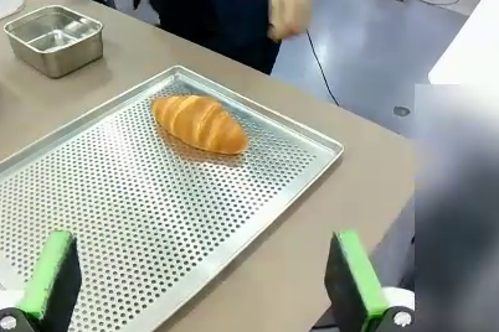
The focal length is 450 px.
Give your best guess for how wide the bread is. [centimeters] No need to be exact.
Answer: 7 cm
